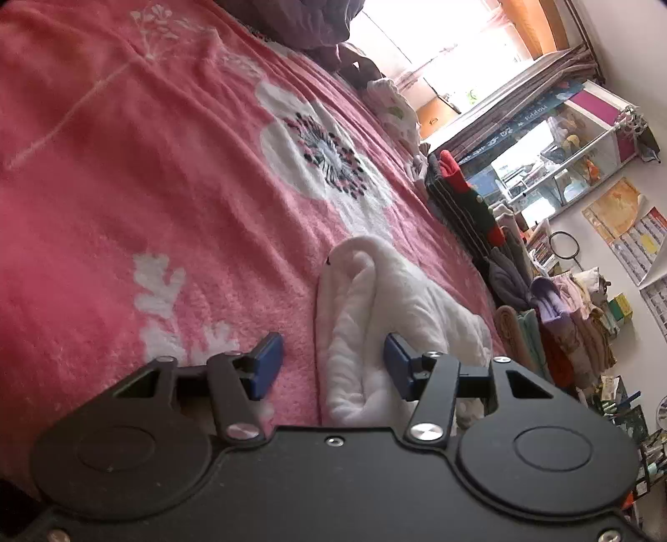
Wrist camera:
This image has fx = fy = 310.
how much deeper in the frame is the surface at [311, 92] than the surface at [164, 420]
Measure in centimetres.

34.0 cm.

how much deeper in the frame is the surface at [546, 139] than the surface at [308, 189]
Measure in centimetres.

155.0 cm.

how much deeper in the frame is the surface at [560, 133] than the surface at [130, 303]
Measure in centimetres.

161.8 cm.

how much deeper in the frame is the surface at [229, 229] than the bed at [125, 188]
Measure in centimetres.

4.6 cm.

